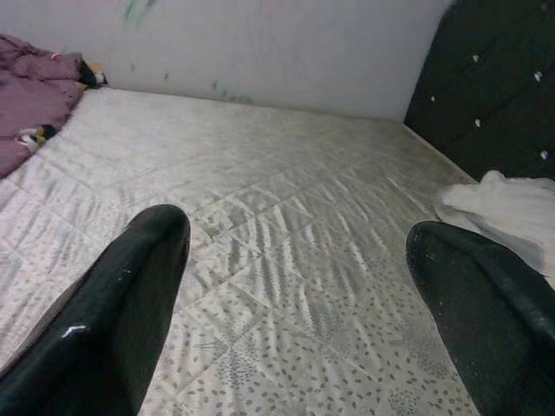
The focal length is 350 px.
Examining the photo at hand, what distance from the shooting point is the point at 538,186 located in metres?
0.81

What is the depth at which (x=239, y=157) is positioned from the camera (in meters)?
1.00

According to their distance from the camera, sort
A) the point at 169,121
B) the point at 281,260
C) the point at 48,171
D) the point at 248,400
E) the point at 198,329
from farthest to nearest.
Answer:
the point at 169,121 → the point at 48,171 → the point at 281,260 → the point at 198,329 → the point at 248,400

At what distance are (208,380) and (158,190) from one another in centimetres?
46.5

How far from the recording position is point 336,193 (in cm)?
92.4

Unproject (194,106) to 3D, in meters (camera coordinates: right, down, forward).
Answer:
(-0.309, -0.369, 1.290)

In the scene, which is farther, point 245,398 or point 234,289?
point 234,289

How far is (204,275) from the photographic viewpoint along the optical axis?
0.60m

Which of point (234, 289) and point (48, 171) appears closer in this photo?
point (234, 289)

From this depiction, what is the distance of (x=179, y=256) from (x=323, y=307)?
1.708 ft

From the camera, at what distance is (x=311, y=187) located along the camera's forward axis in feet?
3.04

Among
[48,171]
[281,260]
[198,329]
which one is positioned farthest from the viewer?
[48,171]

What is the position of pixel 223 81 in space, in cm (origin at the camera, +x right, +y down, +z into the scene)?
(-21.8, -48.7, 137.2)

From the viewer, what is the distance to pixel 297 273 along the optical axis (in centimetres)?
64.1

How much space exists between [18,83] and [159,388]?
3.542ft

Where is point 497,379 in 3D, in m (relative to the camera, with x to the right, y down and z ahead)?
(0.042, 0.033, 0.067)

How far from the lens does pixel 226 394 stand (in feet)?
1.43

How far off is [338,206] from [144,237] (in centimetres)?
81.1

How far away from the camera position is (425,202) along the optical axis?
973 millimetres

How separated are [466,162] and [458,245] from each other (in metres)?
1.28

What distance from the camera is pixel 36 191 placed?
0.71m

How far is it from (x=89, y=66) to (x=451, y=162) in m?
1.33
